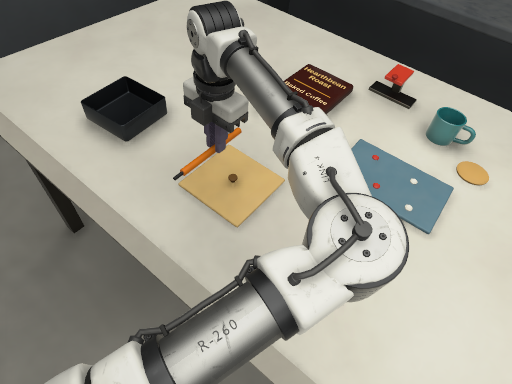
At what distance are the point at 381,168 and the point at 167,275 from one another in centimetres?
52.5

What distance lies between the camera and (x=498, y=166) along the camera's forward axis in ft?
2.809

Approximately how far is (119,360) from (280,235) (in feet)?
1.442

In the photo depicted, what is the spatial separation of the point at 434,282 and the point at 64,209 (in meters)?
1.275

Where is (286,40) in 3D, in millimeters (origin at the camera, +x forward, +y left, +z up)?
(1159, -101, 504)

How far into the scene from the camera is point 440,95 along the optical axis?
40.53 inches

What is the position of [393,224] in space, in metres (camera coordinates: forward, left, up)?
(0.312, -0.123, -0.029)

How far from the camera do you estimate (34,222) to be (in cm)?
147.0

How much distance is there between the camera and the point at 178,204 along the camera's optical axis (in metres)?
0.707

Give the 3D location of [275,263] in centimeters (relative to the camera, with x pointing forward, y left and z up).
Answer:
(30.4, -1.7, -6.2)

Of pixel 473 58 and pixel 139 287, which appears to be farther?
pixel 473 58

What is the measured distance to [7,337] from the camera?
1185mm

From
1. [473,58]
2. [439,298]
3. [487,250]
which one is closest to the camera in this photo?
[439,298]

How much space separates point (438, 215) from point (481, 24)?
72.0 centimetres

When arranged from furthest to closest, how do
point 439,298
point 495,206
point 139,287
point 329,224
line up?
point 139,287
point 495,206
point 439,298
point 329,224

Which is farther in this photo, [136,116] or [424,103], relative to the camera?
[424,103]

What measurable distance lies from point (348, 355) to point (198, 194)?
1.320ft

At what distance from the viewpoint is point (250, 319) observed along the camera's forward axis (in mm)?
291

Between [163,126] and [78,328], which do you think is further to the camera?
[78,328]

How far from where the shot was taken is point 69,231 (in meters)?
1.457

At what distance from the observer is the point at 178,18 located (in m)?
1.194

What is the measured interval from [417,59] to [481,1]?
0.659 metres

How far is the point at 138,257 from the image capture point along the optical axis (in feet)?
2.044
